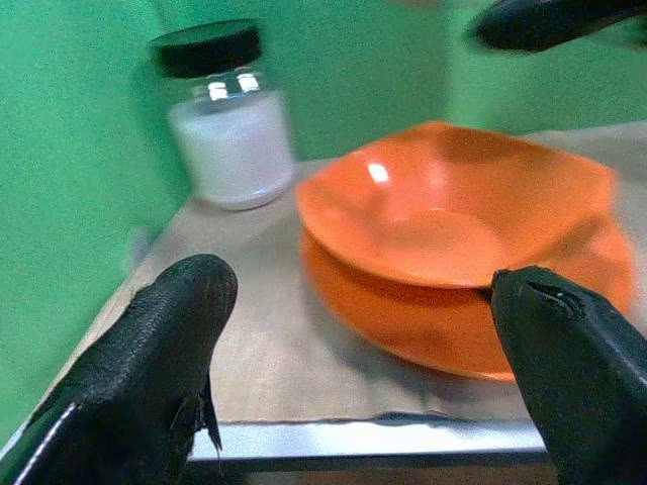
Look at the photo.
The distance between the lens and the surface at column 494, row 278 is 0.102 metres.
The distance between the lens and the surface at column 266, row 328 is 0.275 metres.
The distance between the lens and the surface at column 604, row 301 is 0.073 metres.
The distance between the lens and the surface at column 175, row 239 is 0.374 metres.
